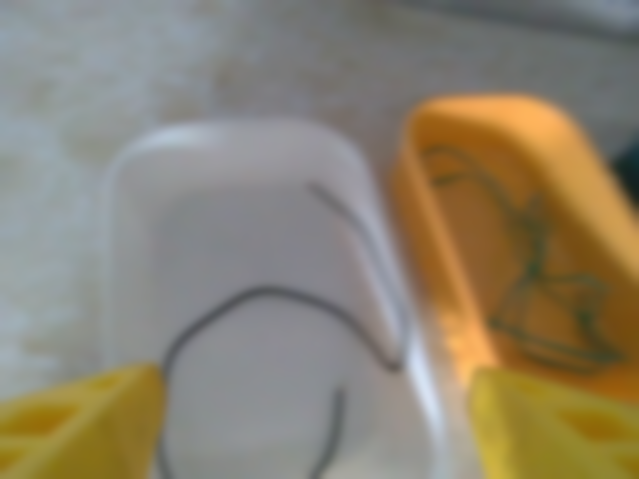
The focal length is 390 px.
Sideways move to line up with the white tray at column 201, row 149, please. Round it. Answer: left by 8 centimetres
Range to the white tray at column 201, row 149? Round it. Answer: 27 centimetres
